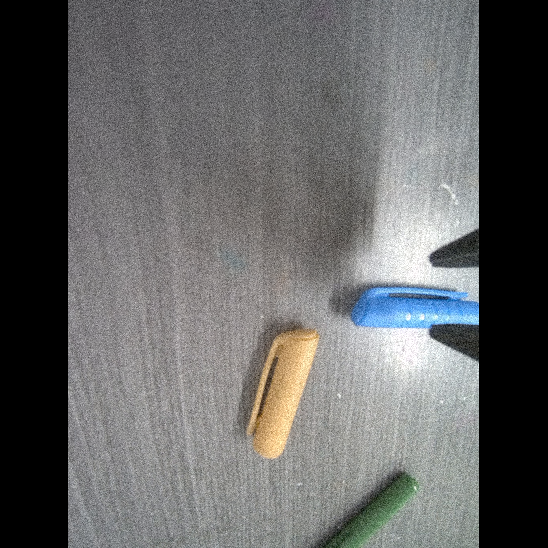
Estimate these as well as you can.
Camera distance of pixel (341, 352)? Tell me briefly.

Around 12.1 cm.

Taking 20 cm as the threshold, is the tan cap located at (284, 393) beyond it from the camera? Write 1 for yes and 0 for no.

0

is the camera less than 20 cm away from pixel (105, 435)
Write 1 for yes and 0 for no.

1

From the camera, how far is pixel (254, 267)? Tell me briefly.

Close to 10.8 cm.

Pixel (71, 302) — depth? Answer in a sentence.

Pixel (71, 302) sits about 10.0 cm away.

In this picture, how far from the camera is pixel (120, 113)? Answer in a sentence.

I'd say 9.2 cm.

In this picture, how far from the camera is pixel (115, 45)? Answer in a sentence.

Its depth is about 8.9 cm.

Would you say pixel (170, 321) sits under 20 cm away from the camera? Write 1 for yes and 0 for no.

1

